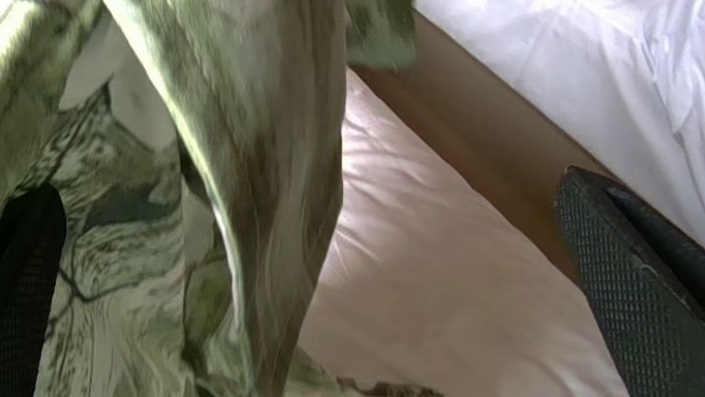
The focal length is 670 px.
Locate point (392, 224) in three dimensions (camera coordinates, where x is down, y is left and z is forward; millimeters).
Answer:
(30, -39, 748)

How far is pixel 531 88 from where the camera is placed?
1.436 metres

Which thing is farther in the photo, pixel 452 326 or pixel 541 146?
pixel 541 146

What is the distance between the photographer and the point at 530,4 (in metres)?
1.362

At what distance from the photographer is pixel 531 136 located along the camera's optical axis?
152.9 centimetres

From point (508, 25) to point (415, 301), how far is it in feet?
2.954

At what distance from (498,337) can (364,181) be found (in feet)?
0.764

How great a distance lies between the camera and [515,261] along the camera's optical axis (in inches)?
29.68

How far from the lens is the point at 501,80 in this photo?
60.12 inches

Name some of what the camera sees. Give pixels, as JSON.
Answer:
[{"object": "hanging shirt", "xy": [228, 54]}]

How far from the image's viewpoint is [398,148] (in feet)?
2.785

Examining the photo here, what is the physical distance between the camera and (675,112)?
1179 millimetres

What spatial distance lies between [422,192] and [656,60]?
610mm

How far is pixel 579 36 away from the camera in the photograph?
1.302 m

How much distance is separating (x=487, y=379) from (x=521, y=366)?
0.132 ft

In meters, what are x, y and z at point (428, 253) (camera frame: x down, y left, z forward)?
(0.060, -0.076, 0.731)
